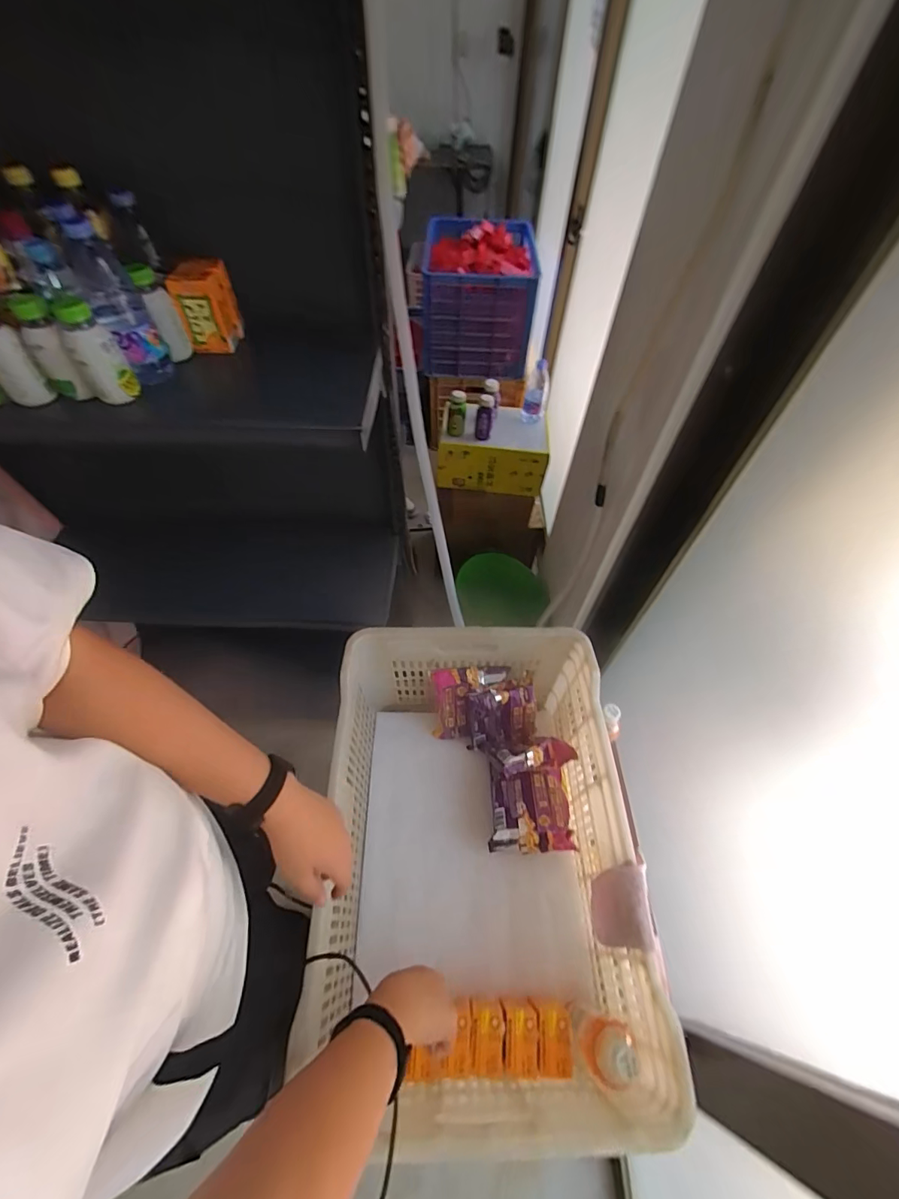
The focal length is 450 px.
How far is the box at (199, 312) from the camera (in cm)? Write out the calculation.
Endpoints: (189, 259), (222, 354)
Actual size: about 16.5 cm
Size in pixels = sqrt((222 - 189)^2 + (354 - 259)^2) = 101 px
Depth = focal length * actual size / size in pixels = 450 * 16.5 / 101 = 73.5 cm
